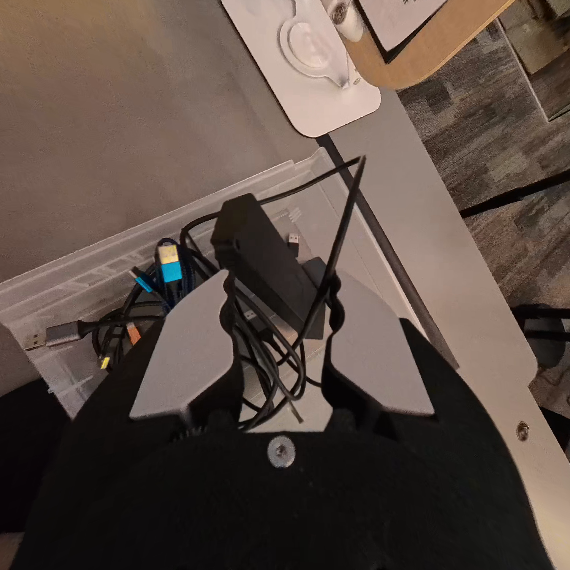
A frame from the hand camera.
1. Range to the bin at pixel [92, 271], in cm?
Approximately 18.0 centimeters
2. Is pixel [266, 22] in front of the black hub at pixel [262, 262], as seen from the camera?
No
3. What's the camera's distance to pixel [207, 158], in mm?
Approximately 288 millimeters
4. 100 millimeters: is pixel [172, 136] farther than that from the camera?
Yes
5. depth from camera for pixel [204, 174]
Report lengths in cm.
Approximately 28.5 centimeters
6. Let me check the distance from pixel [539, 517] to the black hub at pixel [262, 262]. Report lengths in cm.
Approximately 69.9 centimeters
